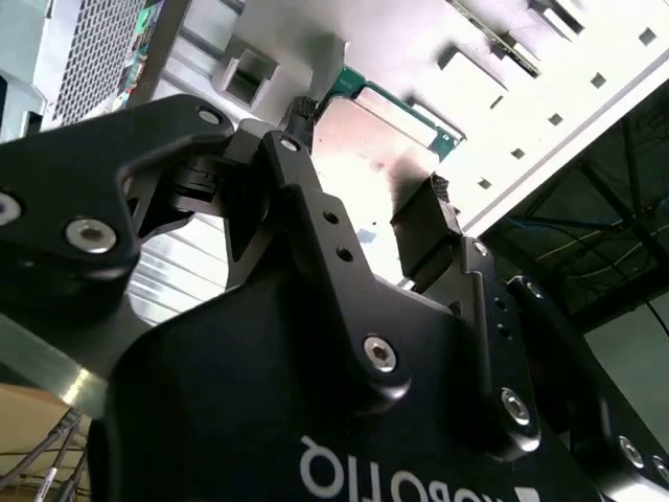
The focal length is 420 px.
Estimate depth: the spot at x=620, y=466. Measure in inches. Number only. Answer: 3.4
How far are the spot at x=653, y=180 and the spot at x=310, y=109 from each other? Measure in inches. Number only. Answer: 58.4
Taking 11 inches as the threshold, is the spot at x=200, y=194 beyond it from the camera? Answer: No.
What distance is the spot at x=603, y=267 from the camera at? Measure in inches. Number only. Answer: 58.1
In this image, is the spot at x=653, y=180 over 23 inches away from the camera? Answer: Yes.
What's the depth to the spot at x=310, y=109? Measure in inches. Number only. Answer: 5.5
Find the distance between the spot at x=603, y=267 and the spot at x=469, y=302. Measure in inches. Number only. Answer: 65.7
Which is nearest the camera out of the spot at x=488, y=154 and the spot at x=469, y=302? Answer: spot at x=469, y=302
